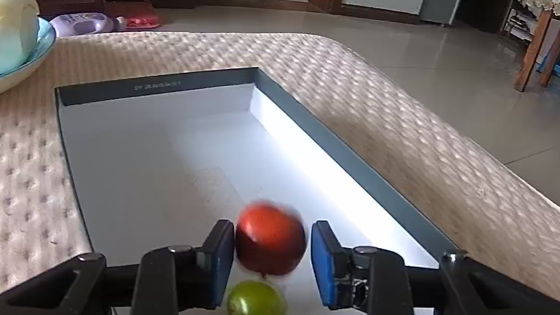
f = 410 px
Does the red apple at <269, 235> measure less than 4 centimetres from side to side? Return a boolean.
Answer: true
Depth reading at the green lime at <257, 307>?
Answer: That's 17.6 centimetres.
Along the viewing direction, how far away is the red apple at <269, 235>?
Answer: Looks like 14.5 centimetres.
